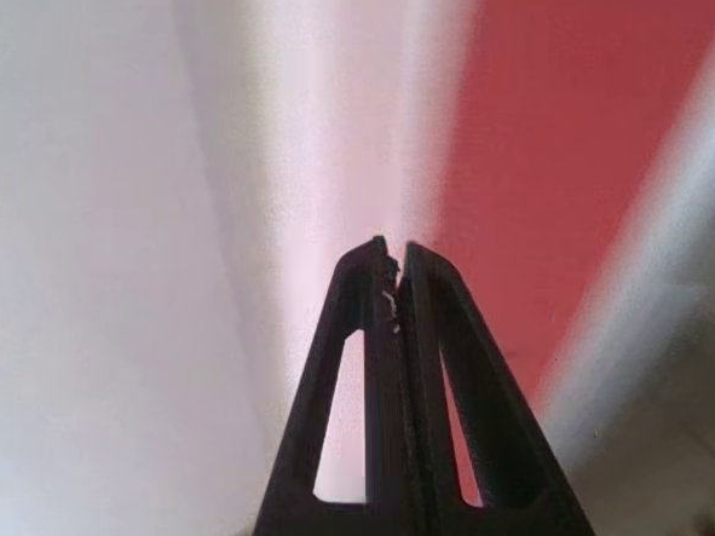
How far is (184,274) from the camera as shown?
25.47 inches

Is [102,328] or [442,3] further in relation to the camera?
[102,328]

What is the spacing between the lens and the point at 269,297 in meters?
0.76

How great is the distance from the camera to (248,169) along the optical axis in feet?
1.95

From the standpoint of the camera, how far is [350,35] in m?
0.49

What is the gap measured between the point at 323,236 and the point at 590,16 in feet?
1.03

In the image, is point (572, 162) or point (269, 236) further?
point (269, 236)

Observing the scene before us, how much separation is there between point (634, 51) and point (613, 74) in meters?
0.02

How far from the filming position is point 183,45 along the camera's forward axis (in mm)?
466

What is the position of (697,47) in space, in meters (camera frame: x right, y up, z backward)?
(0.150, 0.097, -0.359)

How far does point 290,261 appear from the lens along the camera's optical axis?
29.00 inches

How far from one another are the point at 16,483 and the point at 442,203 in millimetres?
485

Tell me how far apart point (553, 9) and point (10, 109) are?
0.30m

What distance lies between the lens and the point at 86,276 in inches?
22.64

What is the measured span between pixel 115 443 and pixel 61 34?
50.4cm

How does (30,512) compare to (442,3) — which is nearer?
(442,3)

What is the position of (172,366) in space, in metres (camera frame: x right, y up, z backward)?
(-0.179, -0.095, -0.753)

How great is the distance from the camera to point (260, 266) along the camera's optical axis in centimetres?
70.9

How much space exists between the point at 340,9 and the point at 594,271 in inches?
8.87

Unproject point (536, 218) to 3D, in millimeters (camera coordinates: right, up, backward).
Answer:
(121, 33, -540)

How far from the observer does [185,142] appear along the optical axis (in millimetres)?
530

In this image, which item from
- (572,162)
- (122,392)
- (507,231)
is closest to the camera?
(572,162)

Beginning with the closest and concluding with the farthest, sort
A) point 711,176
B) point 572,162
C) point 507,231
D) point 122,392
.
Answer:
point 711,176 < point 572,162 < point 507,231 < point 122,392
